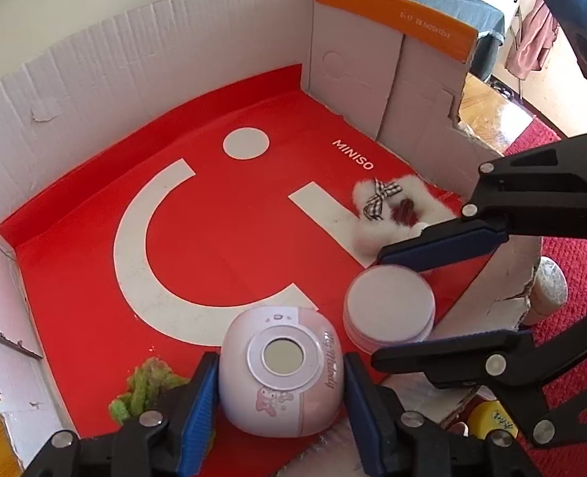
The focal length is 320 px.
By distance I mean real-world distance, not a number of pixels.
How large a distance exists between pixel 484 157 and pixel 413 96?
61 millimetres

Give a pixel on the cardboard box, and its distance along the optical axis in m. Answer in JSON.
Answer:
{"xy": [178, 53], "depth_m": 0.166}

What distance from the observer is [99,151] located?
0.556 ft

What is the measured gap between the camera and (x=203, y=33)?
0.166m

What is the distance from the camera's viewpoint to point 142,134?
0.185 m

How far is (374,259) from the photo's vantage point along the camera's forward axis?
0.540 feet

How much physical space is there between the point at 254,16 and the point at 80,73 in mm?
118

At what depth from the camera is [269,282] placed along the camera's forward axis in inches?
6.16

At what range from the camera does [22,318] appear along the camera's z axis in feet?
0.413

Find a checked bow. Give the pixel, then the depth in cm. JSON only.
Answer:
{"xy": [382, 197], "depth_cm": 16.7}

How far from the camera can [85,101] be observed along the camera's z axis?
0.144 meters

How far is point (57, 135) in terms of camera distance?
0.141m

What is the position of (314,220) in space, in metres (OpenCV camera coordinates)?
(0.012, -0.011, 0.180)

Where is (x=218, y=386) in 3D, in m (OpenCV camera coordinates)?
(-0.026, 0.051, 0.098)

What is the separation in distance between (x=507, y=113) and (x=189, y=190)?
1.263 feet

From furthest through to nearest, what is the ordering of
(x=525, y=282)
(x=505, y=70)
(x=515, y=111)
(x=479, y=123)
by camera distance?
1. (x=505, y=70)
2. (x=515, y=111)
3. (x=479, y=123)
4. (x=525, y=282)

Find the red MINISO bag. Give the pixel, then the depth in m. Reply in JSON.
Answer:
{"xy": [230, 233], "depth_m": 0.173}

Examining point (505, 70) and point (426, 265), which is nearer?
point (426, 265)

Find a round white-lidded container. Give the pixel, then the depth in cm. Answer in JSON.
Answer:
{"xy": [388, 304], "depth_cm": 12.1}

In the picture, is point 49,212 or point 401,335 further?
point 49,212

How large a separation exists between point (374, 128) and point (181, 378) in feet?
0.682
